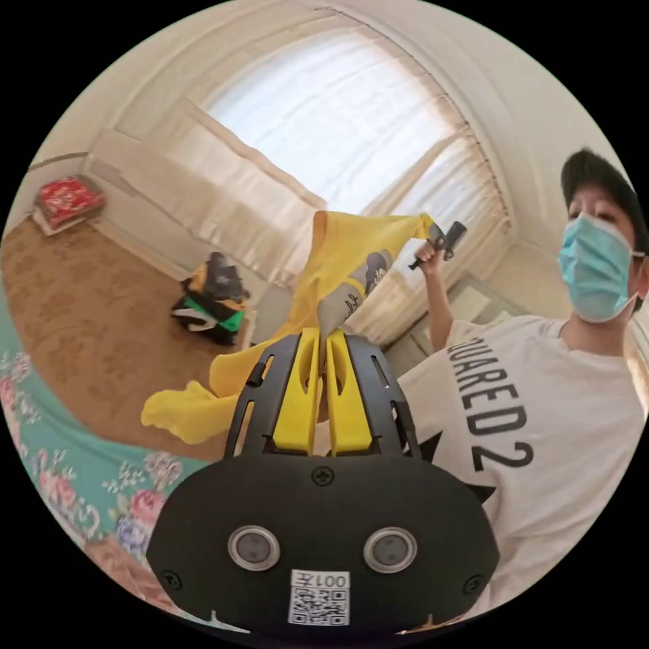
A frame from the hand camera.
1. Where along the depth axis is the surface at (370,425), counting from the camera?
67 millimeters
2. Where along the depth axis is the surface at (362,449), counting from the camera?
61 millimeters
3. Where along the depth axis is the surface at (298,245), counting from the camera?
1238 millimeters
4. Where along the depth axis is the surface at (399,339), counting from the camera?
2232 millimeters
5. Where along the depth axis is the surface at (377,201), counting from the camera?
1231 millimeters
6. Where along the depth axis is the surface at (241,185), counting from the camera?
900 millimeters
